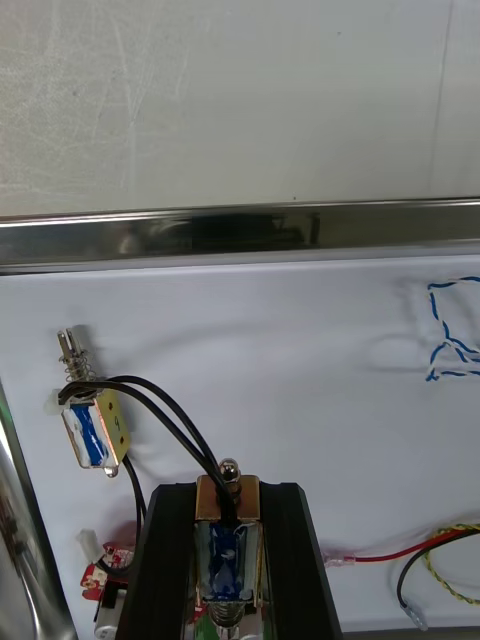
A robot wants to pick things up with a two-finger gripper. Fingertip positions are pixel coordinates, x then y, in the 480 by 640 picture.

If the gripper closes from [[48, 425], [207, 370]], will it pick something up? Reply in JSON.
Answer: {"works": true}

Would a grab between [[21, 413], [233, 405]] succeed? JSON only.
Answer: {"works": true}

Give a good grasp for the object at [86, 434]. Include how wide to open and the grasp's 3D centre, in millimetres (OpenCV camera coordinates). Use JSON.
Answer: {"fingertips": [[115, 495], [117, 315]], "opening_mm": 77, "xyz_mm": [-42, 38, 143]}

